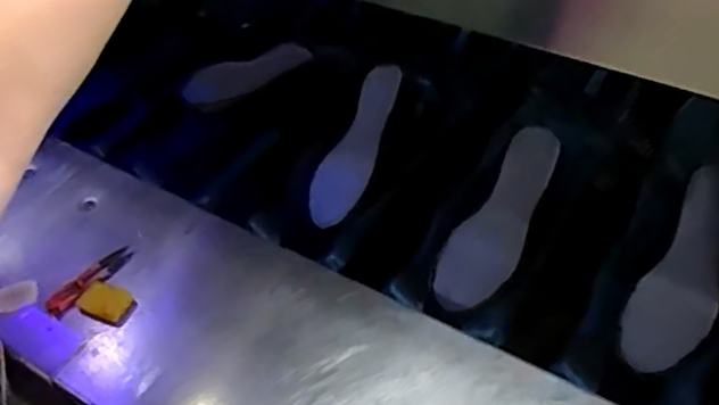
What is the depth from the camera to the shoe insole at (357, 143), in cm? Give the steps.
Edges: (399, 68), (316, 225)
True size parallel to the image plane ≈ 22.3 cm
Size in pixels = √((399 − 316)² + (225 − 68)²) = 178 px
Focal length ≈ 690 px
Distance = focal length × true size / size in pixels = 690 × 22.3 / 178 = 86.4 cm
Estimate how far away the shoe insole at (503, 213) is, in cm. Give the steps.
Edges: (555, 136), (444, 309)
True size parallel to the image plane ≈ 22.6 cm
Size in pixels = √((555 − 444)² + (309 − 136)²) = 206 px
Distance = focal length × true size / size in pixels = 690 × 22.6 / 206 = 75.7 cm
